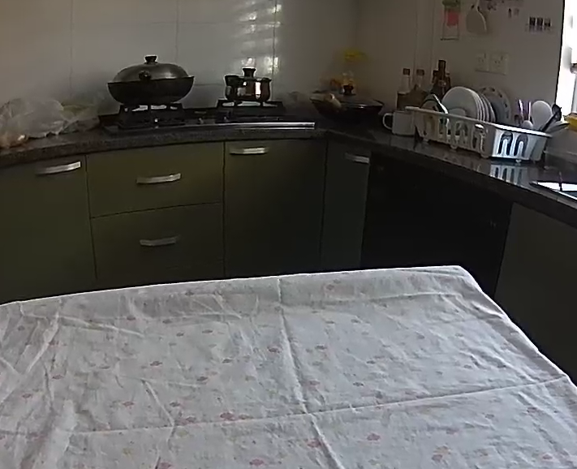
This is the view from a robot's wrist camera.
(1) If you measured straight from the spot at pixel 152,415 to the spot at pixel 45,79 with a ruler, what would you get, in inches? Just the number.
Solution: 71.2
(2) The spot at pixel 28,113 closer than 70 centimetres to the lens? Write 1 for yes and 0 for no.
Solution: 0
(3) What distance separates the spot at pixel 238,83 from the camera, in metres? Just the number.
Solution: 1.872
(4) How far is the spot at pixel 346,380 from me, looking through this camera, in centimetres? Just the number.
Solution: 44.6
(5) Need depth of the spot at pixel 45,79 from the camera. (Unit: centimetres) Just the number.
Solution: 176.8
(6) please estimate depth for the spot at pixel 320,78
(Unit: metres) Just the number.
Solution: 2.291
